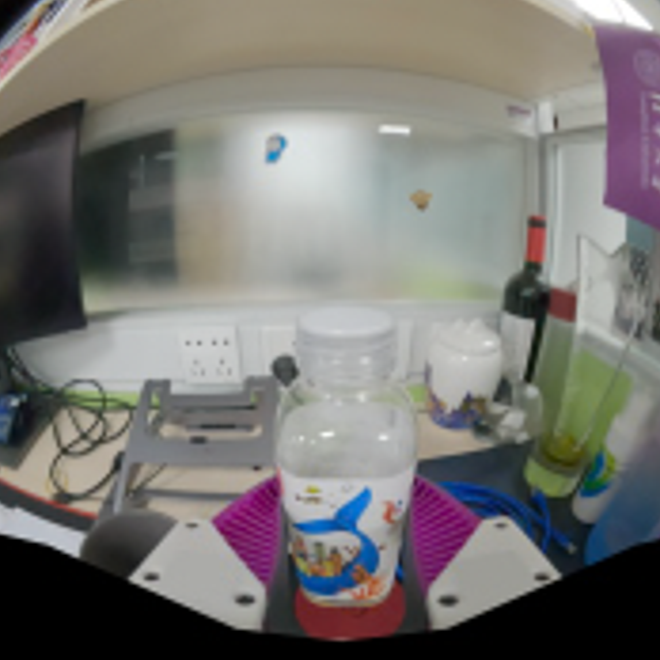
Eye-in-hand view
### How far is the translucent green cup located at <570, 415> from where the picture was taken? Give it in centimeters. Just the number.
26.1

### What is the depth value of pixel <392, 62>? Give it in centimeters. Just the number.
29.9

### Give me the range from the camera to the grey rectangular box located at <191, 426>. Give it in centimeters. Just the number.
38.2

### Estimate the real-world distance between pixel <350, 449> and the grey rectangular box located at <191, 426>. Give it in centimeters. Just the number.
35.2

